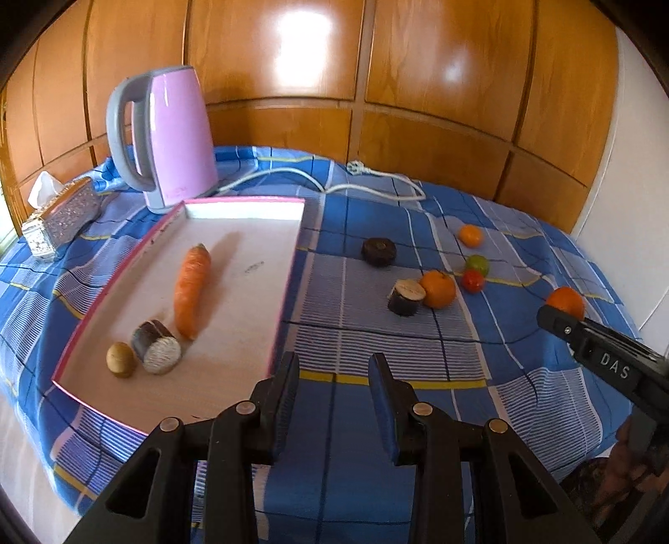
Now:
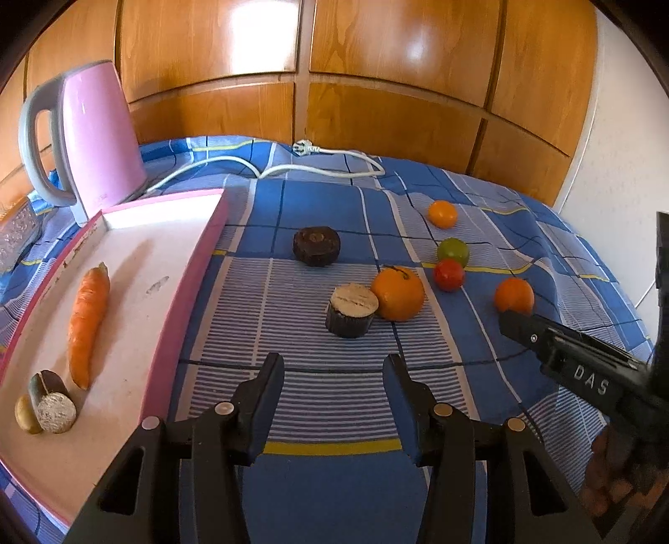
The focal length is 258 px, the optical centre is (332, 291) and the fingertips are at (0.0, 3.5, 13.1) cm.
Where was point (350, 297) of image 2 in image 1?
[407, 287]
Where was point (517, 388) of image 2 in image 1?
[520, 361]
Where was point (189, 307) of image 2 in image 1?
[290, 284]
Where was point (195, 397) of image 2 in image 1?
[297, 346]
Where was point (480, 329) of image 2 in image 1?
[493, 321]
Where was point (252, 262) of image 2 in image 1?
[330, 258]
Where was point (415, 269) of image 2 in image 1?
[448, 275]
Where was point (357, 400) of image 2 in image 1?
[411, 354]
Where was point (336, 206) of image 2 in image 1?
[389, 222]
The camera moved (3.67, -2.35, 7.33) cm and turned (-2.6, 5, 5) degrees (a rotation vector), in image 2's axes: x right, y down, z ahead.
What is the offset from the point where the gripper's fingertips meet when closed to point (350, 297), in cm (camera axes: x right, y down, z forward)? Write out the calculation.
Match in image 1: (407, 287)
Lens distortion: too large to triangulate
Depth by eye: about 16.0 cm
Right of the camera = (x - centre x) * depth / focal length = (350 - 332) * 16.0 / 258 = 1.1 cm
Down from the camera = (y - centre y) * depth / focal length = (297 - 291) * 16.0 / 258 = 0.4 cm
From the fingertips = (right, down, depth) - fingertips = (1.1, 0.4, 16.0) - (0.0, 3.5, 13.1) = (1.1, -3.1, 2.9) cm
Between the fingers? no
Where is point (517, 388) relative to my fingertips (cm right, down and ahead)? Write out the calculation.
Match in image 1: (520, 361)
Lens distortion: too large to triangulate
Depth by eye: about 13.7 cm
Right of the camera: about 13.1 cm
Down from the camera: about 6.8 cm
From the fingertips = (right, down, depth) - fingertips = (13.1, 6.8, 13.7) - (0.0, 3.5, 13.1) = (13.1, 3.3, 0.6) cm
Between the fingers? no
